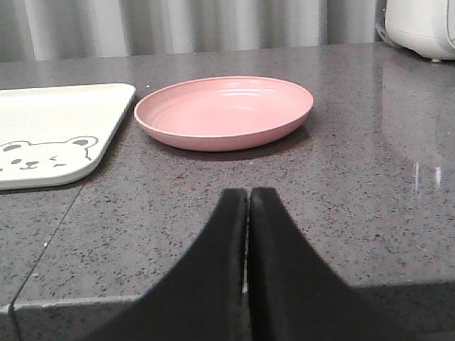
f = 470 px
the round pink plate horizontal side vs hand: left
the round pink plate offset from the jaw tips along pointing direction (m): 0.402
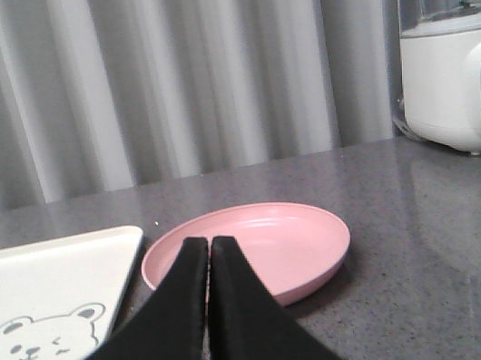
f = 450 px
the round pink plate horizontal side vs hand: right
the round pink plate offset from the jaw tips along pointing direction (m): 0.284
